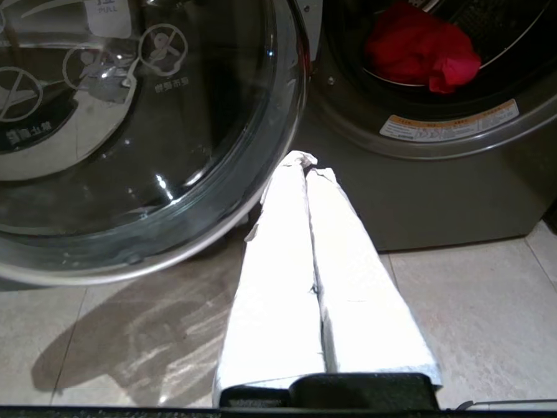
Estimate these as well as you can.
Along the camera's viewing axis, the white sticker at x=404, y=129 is 69.9 cm out.
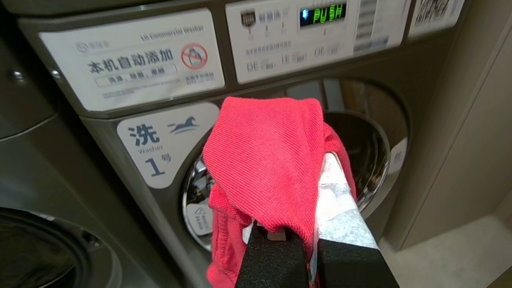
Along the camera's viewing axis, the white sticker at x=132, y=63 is 35.8 cm out.
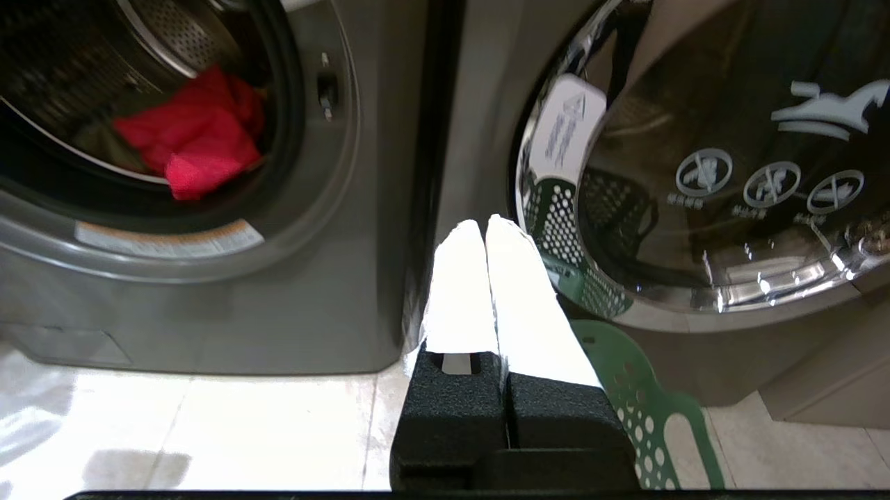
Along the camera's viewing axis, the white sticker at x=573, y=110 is 40.4 cm out.
